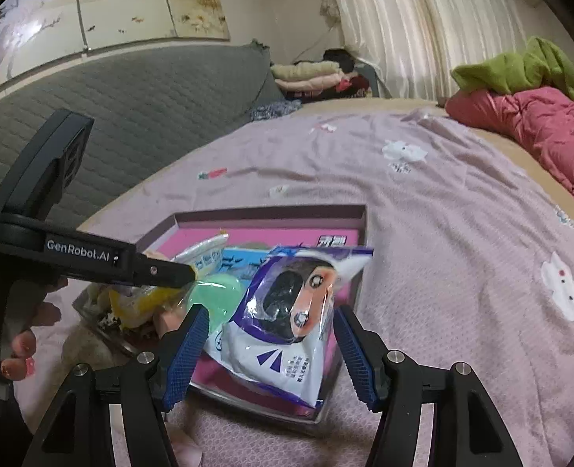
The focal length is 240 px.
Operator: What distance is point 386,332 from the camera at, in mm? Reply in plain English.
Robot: Estimated at 155 millimetres.
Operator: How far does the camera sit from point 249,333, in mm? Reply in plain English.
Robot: 116 millimetres.
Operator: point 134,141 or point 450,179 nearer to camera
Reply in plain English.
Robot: Point 450,179 sits closer.
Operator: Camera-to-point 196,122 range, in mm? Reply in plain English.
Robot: 953 millimetres.
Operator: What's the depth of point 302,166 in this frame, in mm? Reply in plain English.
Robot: It's about 455 millimetres away.
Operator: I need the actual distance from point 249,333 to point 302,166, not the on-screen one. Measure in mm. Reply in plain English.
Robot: Best guess: 387 millimetres.
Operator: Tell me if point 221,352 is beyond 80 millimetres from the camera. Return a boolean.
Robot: True
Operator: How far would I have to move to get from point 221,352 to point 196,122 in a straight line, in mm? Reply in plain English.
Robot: Looks like 1073 millimetres.
